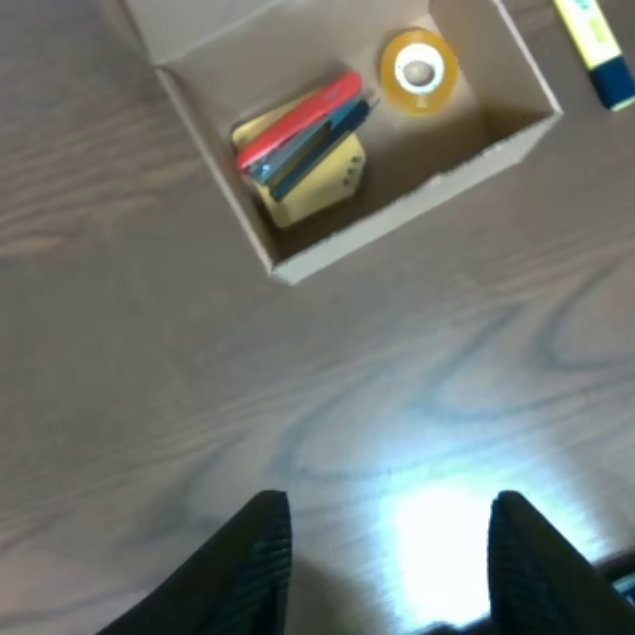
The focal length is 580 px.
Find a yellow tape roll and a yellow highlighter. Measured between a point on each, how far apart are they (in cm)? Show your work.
Yellow tape roll: pixel (418, 59), depth ≈ 40.9 cm
Yellow highlighter: pixel (621, 96), depth ≈ 41.1 cm
Difference across the image ≈ 14.9 cm
Depth difference = 41.1 − 40.9 = 0.2 cm
Total distance = √(difference across the image² + depth difference²) = √(14.9² + 0.2²) = 14.9 cm
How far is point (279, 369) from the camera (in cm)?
41.9
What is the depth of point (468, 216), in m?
0.424
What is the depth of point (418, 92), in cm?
40.6
